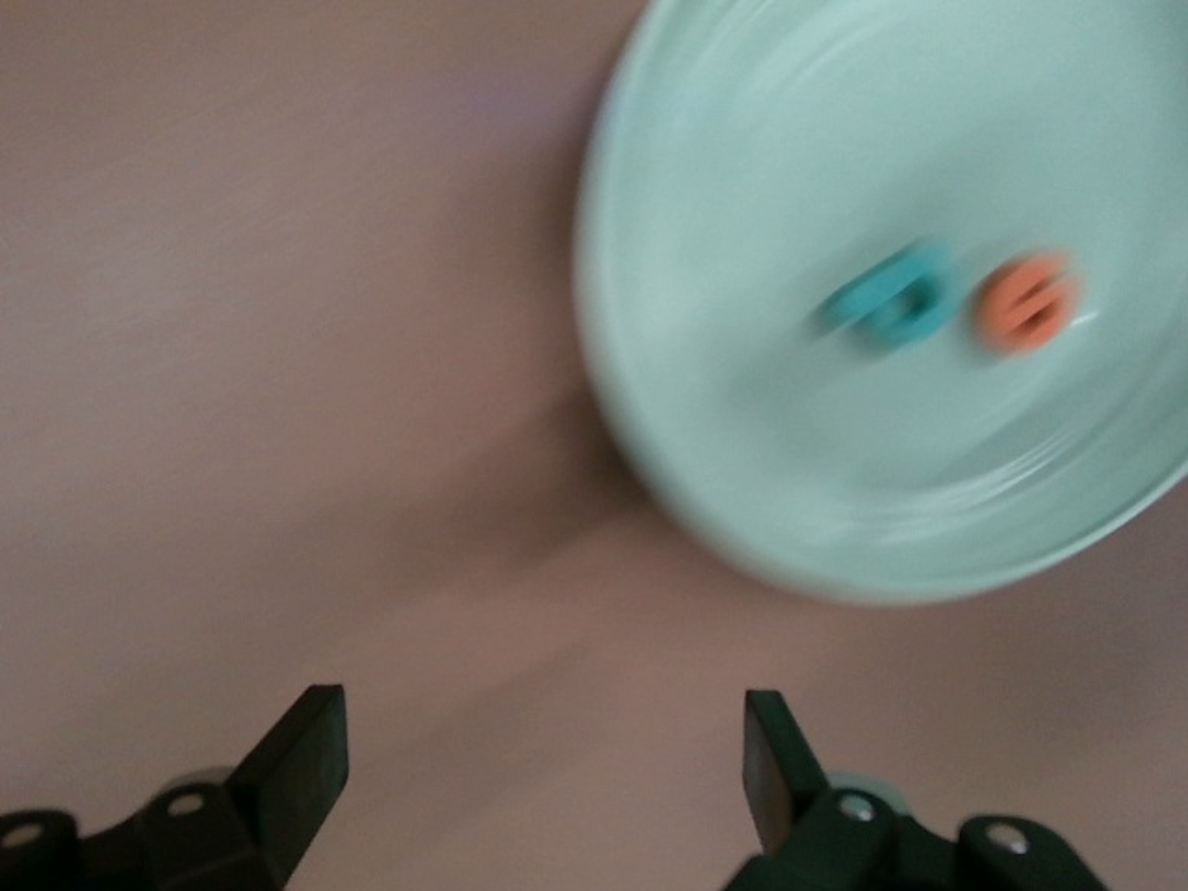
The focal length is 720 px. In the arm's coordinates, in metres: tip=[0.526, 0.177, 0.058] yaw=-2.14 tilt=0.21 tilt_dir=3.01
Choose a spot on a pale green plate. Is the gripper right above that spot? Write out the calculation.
Pale green plate: at (786, 140)
Going straight down, the gripper lands at: (543, 576)
Offset right in the picture ≈ 0.068 m
Offset up in the picture ≈ 0.126 m
Picture right, in the arm's axes = (cos(yaw), sin(yaw)) = (cos(-2.14), sin(-2.14)) = (-0.539, -0.842)
Picture up, in the arm's axes = (-sin(yaw), cos(yaw)) = (0.842, -0.539)
Move = offset right · picture right + offset up · picture up = 0.068 · (-0.539, -0.842) + 0.126 · (0.842, -0.539) = (0.069, -0.125) m
Target = tip + move = (0.526, 0.177) + (0.069, -0.125) = (0.595, 0.052) m
Distance to move = √(0.069² + (-0.125)²) = 0.143 m
Lined up (within 0.02 m)? 0.143 ≥ 0.02, so no
